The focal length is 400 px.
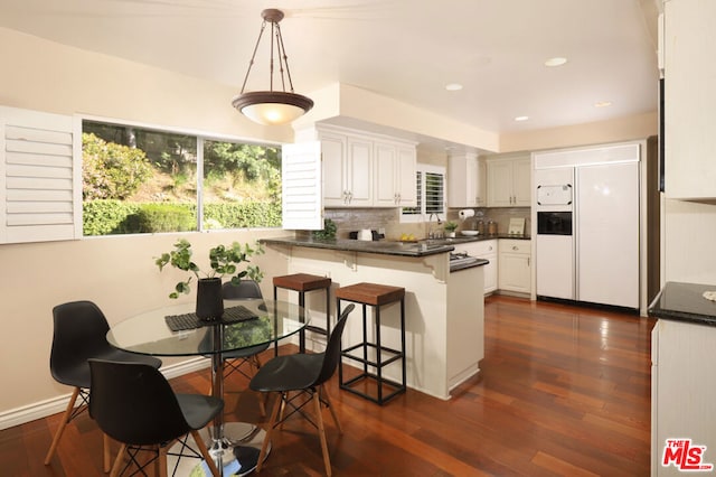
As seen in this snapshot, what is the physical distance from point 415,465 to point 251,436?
1014 millimetres

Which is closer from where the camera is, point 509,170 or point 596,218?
point 596,218

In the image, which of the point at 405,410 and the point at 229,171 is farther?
the point at 229,171

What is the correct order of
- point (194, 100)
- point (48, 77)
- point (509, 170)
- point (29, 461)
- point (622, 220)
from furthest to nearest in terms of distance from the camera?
1. point (509, 170)
2. point (622, 220)
3. point (194, 100)
4. point (48, 77)
5. point (29, 461)

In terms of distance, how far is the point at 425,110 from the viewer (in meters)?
4.68

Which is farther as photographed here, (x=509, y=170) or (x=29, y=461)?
(x=509, y=170)

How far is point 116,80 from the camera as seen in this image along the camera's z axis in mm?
3076

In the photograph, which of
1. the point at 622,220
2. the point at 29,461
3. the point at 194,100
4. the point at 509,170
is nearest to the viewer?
the point at 29,461

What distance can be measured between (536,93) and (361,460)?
3.76 metres

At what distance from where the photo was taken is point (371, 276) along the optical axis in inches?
133

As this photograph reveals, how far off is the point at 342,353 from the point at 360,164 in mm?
2166

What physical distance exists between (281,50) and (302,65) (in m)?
0.33

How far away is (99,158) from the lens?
3.14m

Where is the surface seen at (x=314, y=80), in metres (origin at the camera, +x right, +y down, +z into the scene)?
(-0.38, -1.41, 3.59)

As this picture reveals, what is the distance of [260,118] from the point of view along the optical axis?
2.37 m

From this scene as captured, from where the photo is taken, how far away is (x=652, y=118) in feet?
16.2

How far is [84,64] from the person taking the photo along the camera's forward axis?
115 inches

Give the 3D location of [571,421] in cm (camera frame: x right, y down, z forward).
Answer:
(136, 117, 257)

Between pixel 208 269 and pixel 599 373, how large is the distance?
3.48 meters

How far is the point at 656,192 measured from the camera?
17.3ft

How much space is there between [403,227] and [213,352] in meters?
4.12

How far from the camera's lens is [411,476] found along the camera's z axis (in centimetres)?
207

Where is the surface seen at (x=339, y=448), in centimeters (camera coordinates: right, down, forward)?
(-11, 121, 233)
